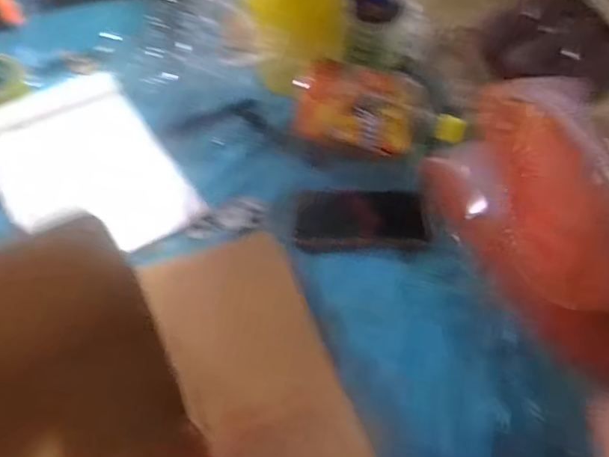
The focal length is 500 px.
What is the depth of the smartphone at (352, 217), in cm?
56.5
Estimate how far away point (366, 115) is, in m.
0.587
